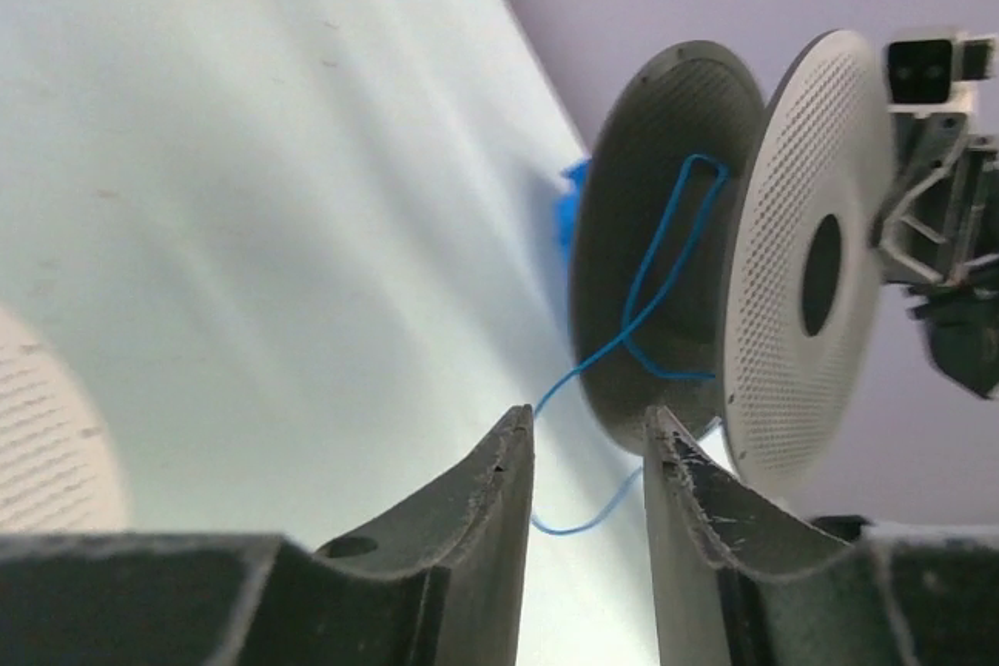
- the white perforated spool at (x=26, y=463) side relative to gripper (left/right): left
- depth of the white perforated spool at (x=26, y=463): 0.187 meters
